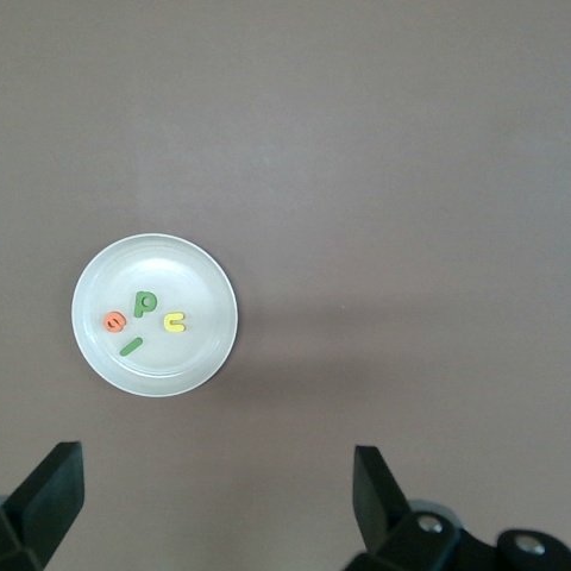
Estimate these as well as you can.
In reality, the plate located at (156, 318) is 19.8cm wide.
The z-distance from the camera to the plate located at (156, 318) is 57.0cm.
